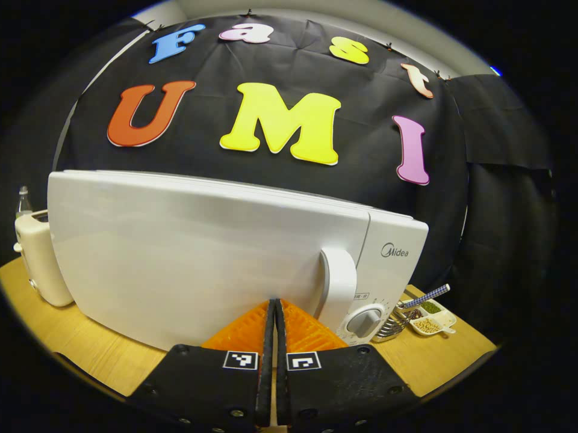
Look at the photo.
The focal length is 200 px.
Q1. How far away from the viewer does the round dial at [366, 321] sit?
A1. 14.1 centimeters

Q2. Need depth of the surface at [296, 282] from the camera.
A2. 12.9 centimeters

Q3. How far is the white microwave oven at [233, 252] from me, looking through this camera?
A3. 11.6 centimeters

